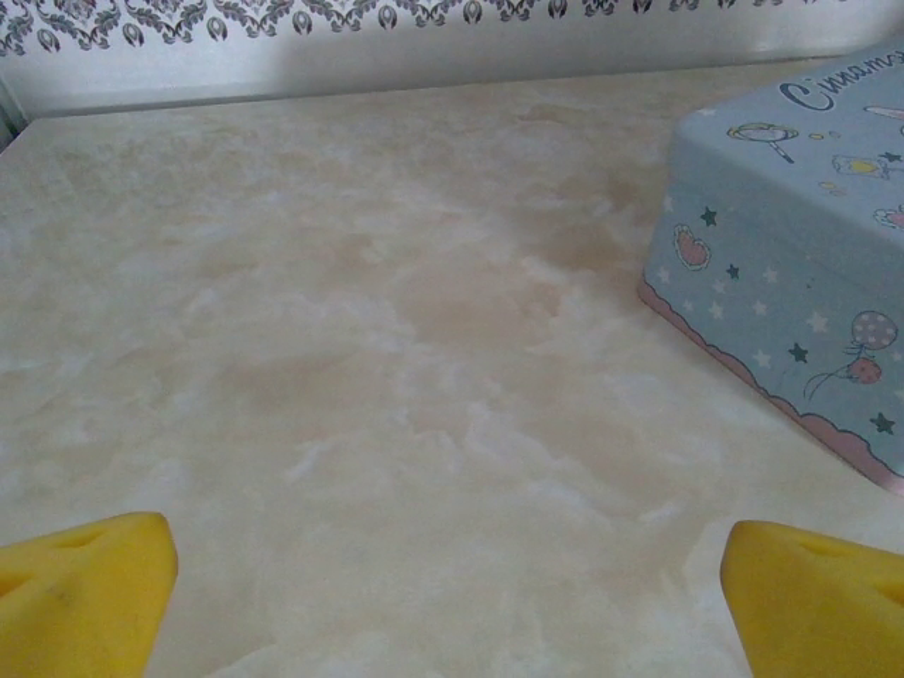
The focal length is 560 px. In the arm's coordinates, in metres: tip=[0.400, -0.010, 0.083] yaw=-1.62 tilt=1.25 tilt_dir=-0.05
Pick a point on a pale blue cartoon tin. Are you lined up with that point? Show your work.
Pale blue cartoon tin: pixel (777, 260)
Going straight down, the gripper lands at: (457, 671)
Error right in the picture ~ 0.101 m
Error up in the picture ~ 0.100 m
Picture right, in the arm's axes = (cos(yaw), sin(yaw)) = (cos(-1.62), sin(-1.62)) = (-0.049, -0.999)
Picture up, in the arm's axes = (-sin(yaw), cos(yaw)) = (0.999, -0.049)
Move = error right * picture right + error up * picture up = 0.101 * (-0.049, -0.999) + 0.100 * (0.999, -0.049) = (0.095, -0.106) m
Goal = tip + move = (0.400, -0.010) + (0.095, -0.106) = (0.495, -0.116) m
Length of the move = sqrt(0.095**2 + (-0.106)**2) = 0.142 m
Lined up (within 0.02 m)? 0.142 >= 0.02, so no
